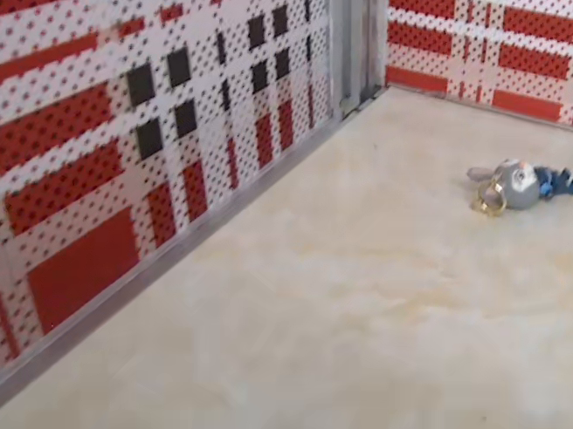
1. Is the point at (189, 41) in excess of 200mm from the lens? Return a boolean.
True
2. How far from the camera would you say the point at (206, 1) is, in mm? Reply in plain English.
Maybe 416mm.
3. What's the distance from my viewpoint to the point at (357, 323), in mm? Reply in plain English.
That's 311mm.
4. Do you think the point at (258, 410) or the point at (416, 102) is closer to the camera? Reply in plain English.
It looks like the point at (258, 410) is nearer.
5. Compare the point at (552, 332) with the point at (238, 153): which one is closer to the camera? Reply in plain English.
The point at (552, 332) is closest.
